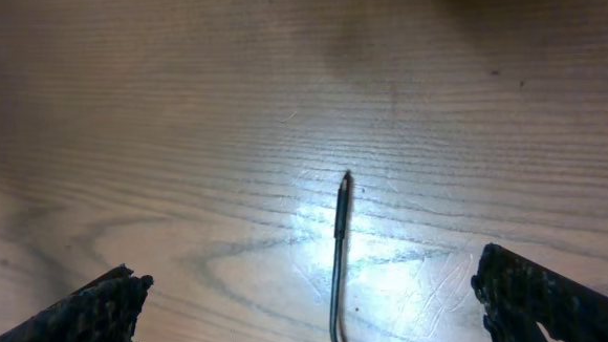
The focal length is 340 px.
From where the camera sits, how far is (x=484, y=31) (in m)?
0.167

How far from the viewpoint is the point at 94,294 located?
7.7 centimetres

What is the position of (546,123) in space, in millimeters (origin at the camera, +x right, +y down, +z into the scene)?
(121, -24, 172)

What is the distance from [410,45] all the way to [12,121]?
1.026 feet

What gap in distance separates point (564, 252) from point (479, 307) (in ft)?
0.439

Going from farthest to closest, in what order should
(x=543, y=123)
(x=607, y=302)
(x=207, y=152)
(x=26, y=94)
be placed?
(x=26, y=94), (x=207, y=152), (x=543, y=123), (x=607, y=302)

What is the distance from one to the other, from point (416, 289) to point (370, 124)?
108 millimetres

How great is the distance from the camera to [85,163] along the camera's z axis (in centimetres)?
26.2

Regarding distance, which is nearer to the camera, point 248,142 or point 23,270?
point 248,142

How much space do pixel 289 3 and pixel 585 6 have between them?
0.140 meters

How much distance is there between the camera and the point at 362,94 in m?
0.191

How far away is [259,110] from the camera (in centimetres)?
21.0

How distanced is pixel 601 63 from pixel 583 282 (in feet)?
0.377

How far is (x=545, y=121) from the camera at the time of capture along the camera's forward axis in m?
0.172

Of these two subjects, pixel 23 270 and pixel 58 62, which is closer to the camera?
pixel 58 62

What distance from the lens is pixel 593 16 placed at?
155 mm

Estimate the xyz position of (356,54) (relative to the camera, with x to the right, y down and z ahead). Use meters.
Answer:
(0.029, -0.064, 0.186)

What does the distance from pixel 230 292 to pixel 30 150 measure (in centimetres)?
20.5

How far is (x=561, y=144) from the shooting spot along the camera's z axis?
6.80 inches

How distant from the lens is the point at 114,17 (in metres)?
0.219

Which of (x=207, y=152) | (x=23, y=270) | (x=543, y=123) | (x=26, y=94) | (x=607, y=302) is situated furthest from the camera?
(x=23, y=270)

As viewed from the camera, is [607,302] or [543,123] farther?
[543,123]

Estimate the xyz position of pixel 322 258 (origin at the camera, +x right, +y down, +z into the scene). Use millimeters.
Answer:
(12, 58, 228)
